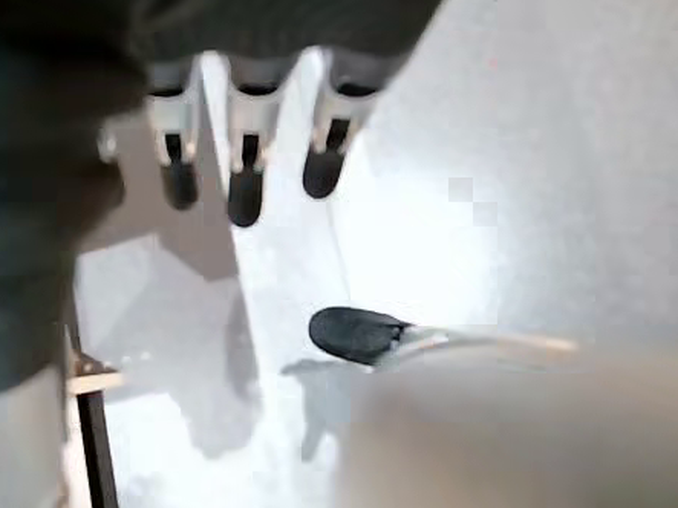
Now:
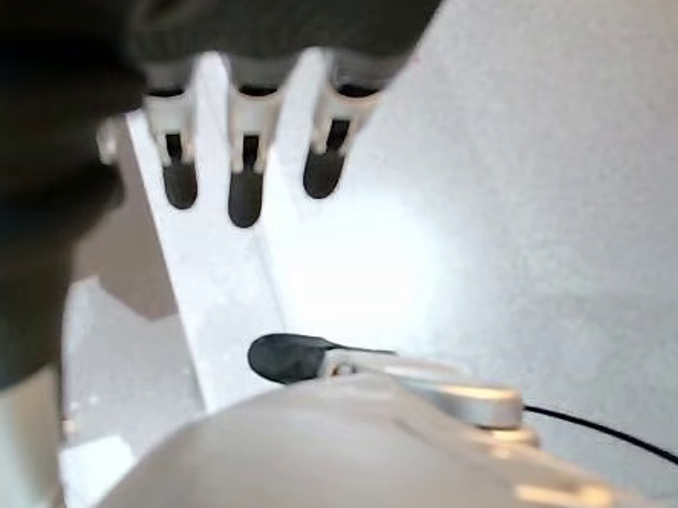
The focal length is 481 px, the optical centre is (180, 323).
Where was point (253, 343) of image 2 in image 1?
[315, 314]
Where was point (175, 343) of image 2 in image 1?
[232, 307]
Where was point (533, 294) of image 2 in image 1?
[631, 284]
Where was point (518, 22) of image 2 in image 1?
out of view
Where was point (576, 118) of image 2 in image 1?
out of view
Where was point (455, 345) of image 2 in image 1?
[536, 332]
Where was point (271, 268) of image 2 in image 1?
[342, 236]
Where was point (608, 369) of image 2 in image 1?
out of view
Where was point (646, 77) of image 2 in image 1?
out of view
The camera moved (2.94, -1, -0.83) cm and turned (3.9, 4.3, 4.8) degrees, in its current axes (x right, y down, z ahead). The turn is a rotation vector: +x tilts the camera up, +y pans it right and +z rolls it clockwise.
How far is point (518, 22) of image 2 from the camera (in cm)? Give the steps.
In image 1: out of view, so can't triangulate
Depth ≈ 57.3 cm
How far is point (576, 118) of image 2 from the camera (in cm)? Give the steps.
In image 1: out of view, so can't triangulate
Depth ≈ 54.8 cm
